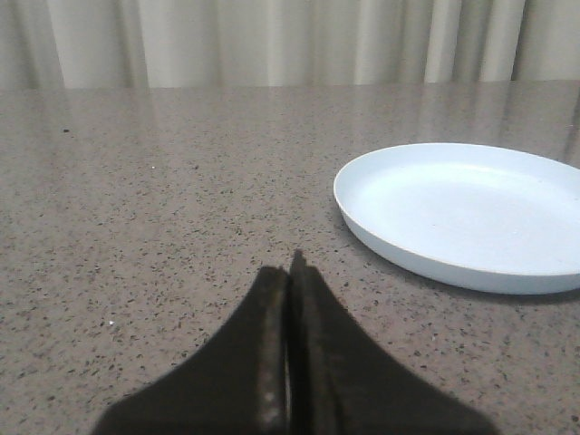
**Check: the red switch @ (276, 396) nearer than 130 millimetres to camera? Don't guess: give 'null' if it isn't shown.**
null

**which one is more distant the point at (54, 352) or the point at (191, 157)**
The point at (191, 157) is further.

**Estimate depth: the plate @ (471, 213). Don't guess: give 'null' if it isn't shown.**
309 millimetres from the camera.

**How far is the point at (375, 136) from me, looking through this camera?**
Roughly 463 millimetres.

